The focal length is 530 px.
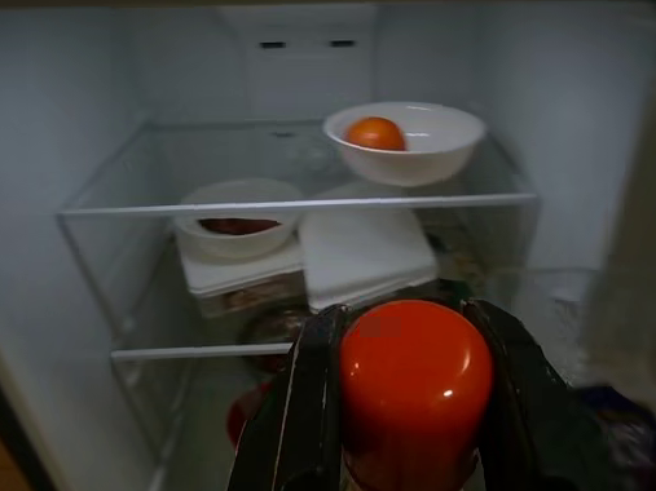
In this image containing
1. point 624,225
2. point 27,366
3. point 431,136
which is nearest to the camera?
point 624,225

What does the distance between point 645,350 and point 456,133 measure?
0.939ft

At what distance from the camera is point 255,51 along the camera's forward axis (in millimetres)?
631

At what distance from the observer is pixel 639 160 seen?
26.3cm

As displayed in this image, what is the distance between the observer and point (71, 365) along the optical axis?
46.7 centimetres

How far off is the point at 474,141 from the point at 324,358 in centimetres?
41.3

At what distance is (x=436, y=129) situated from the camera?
526 millimetres

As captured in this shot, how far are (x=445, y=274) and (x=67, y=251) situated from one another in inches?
15.09

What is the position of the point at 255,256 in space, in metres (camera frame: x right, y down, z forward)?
(-0.080, 0.012, 0.593)

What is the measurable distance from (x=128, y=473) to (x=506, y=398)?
58.0cm

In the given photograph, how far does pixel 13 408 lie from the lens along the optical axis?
0.404 m

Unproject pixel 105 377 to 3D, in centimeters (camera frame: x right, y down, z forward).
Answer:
(-21.3, 12.7, 52.1)

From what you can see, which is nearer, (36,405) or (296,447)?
(296,447)

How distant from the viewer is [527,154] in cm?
48.9

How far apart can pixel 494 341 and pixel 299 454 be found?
3.5 centimetres

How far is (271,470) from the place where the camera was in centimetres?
6.6

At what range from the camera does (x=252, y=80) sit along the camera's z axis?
2.139ft

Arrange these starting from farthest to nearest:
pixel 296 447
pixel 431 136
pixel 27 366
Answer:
pixel 431 136 > pixel 27 366 > pixel 296 447

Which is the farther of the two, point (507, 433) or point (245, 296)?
point (245, 296)

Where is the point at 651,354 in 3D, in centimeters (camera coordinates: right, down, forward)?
(17.9, 6.0, 28.0)

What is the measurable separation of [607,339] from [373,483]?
264 millimetres

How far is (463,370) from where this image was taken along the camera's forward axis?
0.247 ft

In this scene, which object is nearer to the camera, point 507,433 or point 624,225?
point 507,433
